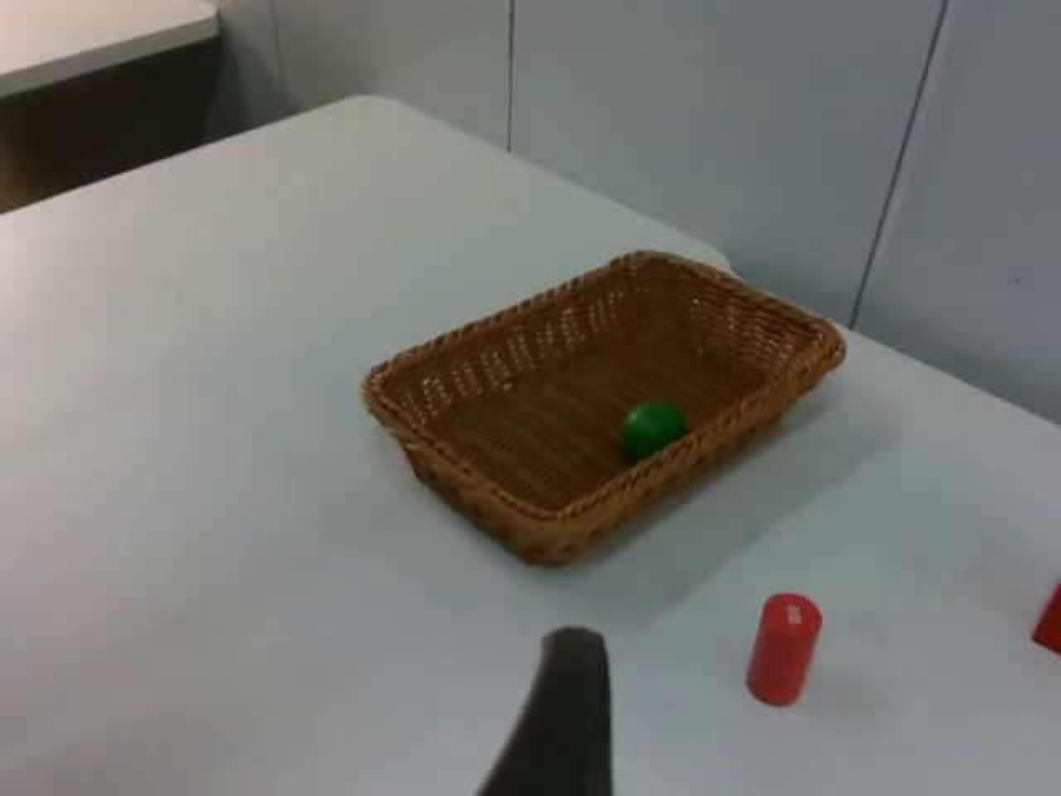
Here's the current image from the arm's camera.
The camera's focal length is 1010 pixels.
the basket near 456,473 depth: 58 cm
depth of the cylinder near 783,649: 51 cm
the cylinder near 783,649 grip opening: 3 cm
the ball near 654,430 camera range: 64 cm
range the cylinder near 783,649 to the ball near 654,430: 17 cm
